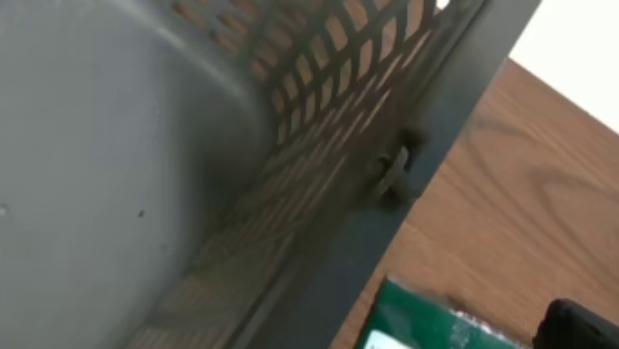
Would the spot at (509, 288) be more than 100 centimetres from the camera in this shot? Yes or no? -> no
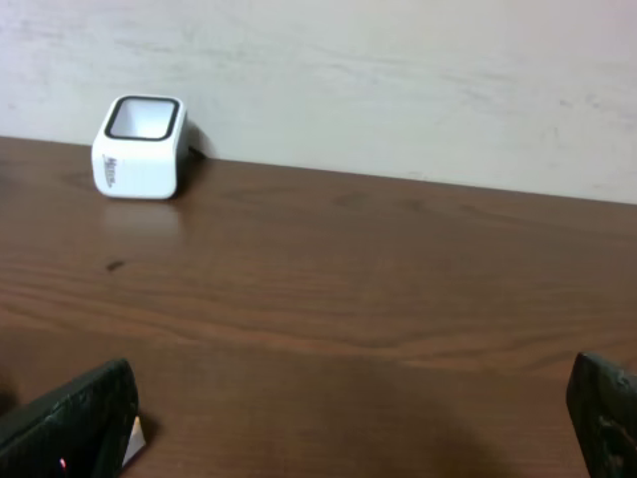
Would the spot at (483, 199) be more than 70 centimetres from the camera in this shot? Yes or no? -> no
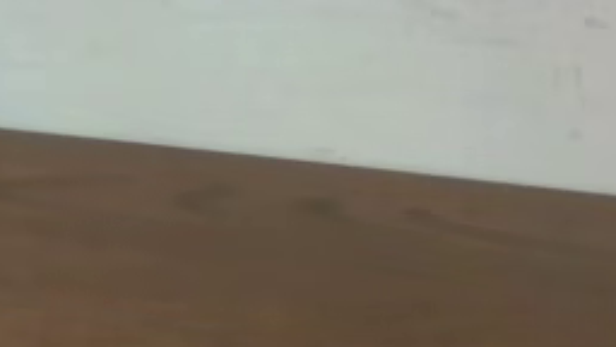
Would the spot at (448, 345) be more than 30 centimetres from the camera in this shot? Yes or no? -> yes
